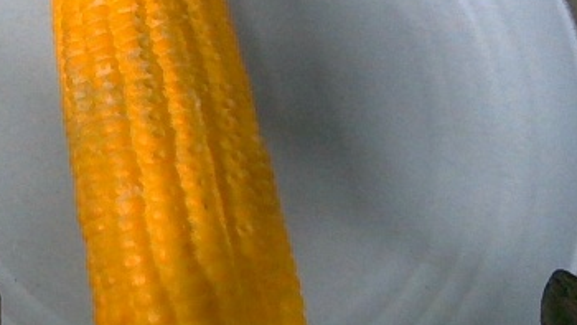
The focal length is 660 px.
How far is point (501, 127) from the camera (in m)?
0.203
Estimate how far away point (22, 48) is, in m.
0.196
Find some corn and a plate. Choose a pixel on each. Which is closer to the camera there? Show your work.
Corn: pixel (190, 264), depth ≈ 14.4 cm
Plate: pixel (414, 55), depth ≈ 21.3 cm
Comparison: 14.4 < 21.3
Answer: corn
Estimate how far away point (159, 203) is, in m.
0.147
